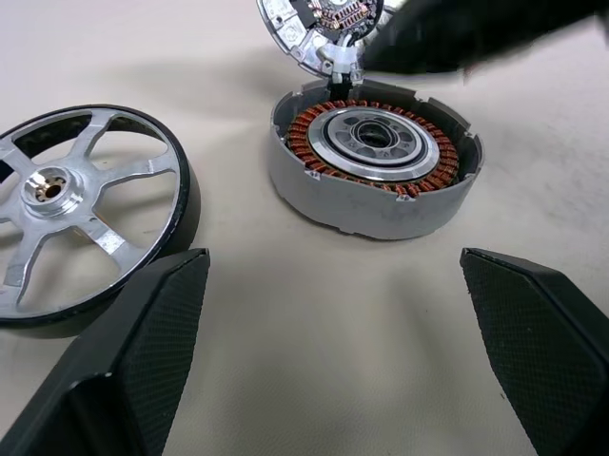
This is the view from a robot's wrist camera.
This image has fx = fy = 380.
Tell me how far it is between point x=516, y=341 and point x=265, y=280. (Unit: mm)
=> 79 mm.
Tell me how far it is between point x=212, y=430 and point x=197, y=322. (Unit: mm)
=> 30 mm.
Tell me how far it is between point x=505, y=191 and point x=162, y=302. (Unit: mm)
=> 164 mm.
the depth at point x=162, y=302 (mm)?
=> 70 mm.
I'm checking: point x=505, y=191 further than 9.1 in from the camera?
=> Nope.
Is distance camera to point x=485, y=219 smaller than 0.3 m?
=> Yep.
